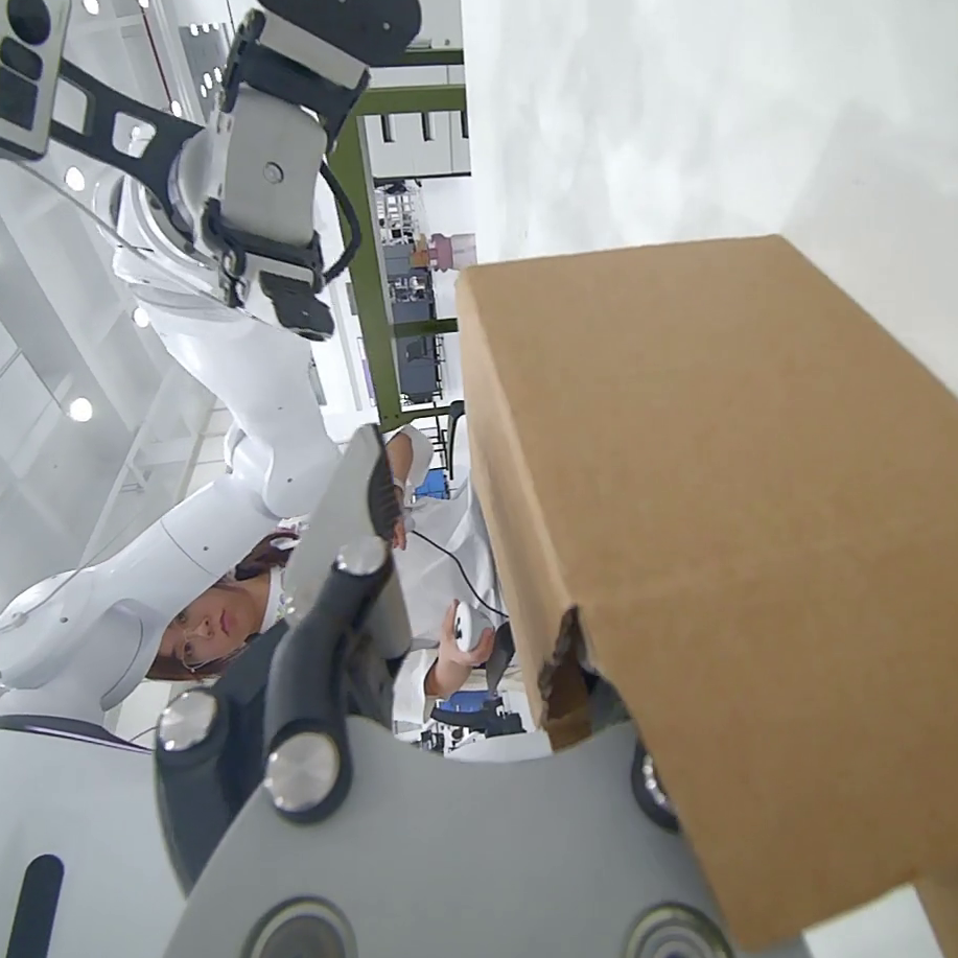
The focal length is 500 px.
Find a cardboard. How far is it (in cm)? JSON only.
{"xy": [841, 616], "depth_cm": 5.7}
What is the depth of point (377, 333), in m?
0.91
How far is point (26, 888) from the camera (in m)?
0.27
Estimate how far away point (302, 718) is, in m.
0.06
